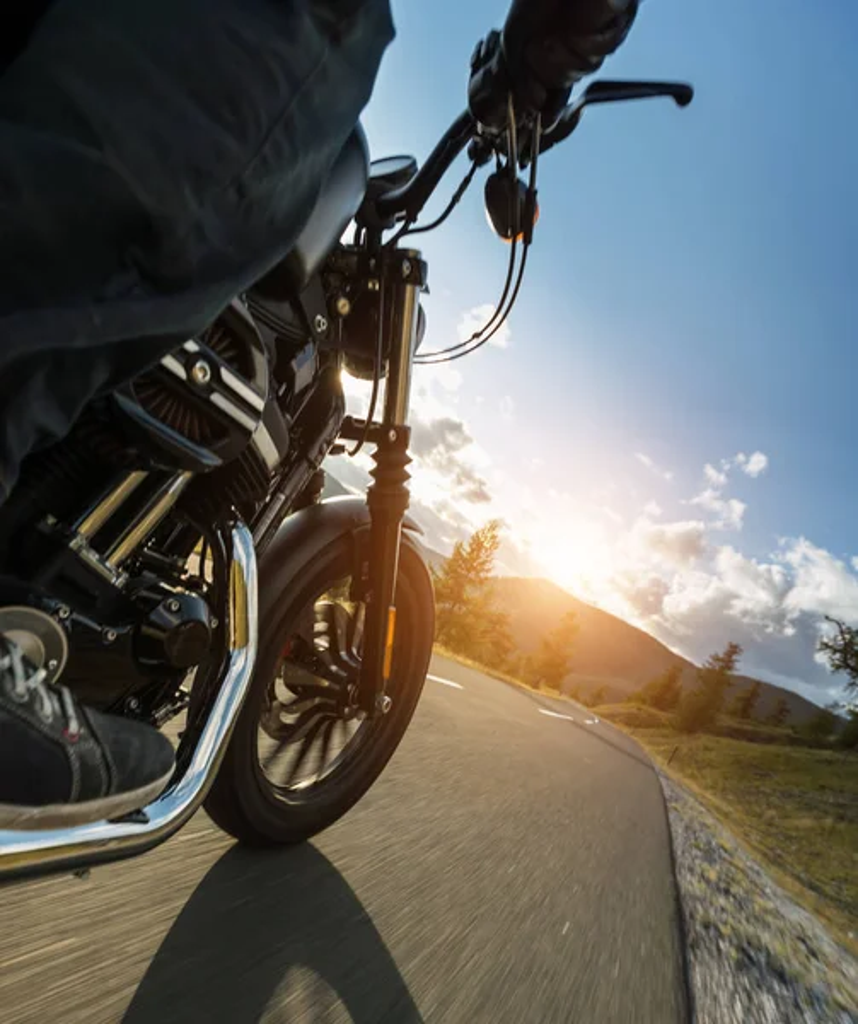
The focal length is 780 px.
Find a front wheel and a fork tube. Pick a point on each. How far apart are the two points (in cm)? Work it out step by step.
Front wheel: at (316, 707), depth ≈ 119.3 cm
Fork tube: at (389, 478), depth ≈ 114.0 cm
Offset in the image plane ≈ 36.6 cm
Depth offset = 119.3 − 114.0 = 5.3 cm
Distance = √(offset in the image plane² + depth offset²) = √(36.6² + 5.3²) = 37.0 cm
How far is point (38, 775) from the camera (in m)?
0.62
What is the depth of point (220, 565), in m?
0.92
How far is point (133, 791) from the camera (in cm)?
71.1
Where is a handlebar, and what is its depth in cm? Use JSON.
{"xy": [469, 130], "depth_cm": 103.4}
